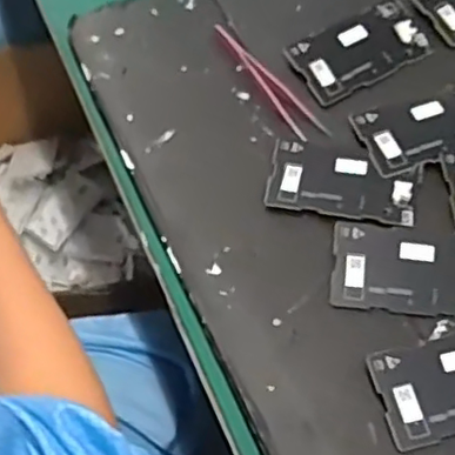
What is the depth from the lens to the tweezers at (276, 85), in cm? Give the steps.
Edges: (222, 25), (321, 133)
Physical size across the view ≈ 10.8 cm
Size in pixels = √((321 - 222)² + (133 - 25)²) = 147 px
Focal length ≈ 700 px
Depth = focal length · physical size / size in pixels = 700 · 10.8 / 147 = 51.4 cm
